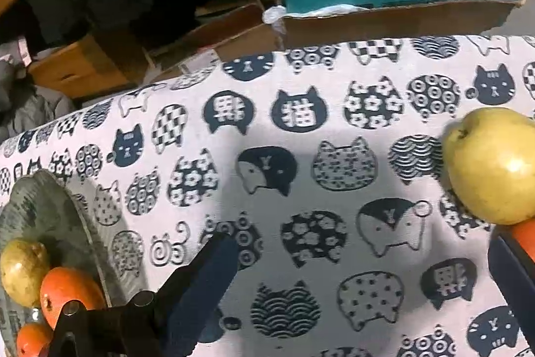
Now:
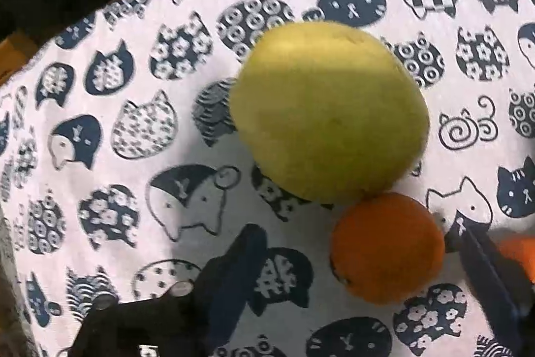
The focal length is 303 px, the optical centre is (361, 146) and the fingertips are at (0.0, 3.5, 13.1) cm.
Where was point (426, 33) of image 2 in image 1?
out of view
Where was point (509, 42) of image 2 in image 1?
out of view
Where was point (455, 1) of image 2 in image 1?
out of view
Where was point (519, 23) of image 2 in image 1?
out of view
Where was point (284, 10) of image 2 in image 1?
[453, 86]
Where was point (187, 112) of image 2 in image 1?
[384, 157]
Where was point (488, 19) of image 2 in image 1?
out of view
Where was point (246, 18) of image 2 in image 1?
[428, 89]
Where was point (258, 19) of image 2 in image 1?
[436, 91]
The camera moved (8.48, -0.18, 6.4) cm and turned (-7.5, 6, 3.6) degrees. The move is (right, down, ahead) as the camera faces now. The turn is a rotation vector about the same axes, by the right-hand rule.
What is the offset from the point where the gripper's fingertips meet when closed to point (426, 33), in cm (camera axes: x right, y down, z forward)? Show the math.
Same point in image 1: out of view, so can't triangulate
Depth by eye ~ 16.9 cm
Right of the camera ~ 3.9 cm
Down from the camera ~ -6.7 cm
From the fingertips = (right, down, depth) - fingertips = (3.9, -6.7, 16.9) - (0.0, 3.5, 13.1) = (3.9, -10.2, 3.8) cm
Between the fingers? no
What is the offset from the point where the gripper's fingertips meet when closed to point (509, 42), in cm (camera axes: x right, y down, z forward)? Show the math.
Same point in image 1: out of view, so can't triangulate
Depth by eye ~ 17.8 cm
Right of the camera ~ 9.9 cm
Down from the camera ~ -7.0 cm
From the fingertips = (right, down, depth) - fingertips = (9.9, -7.0, 17.8) - (0.0, 3.5, 13.1) = (9.9, -10.5, 4.7) cm
Between the fingers? no
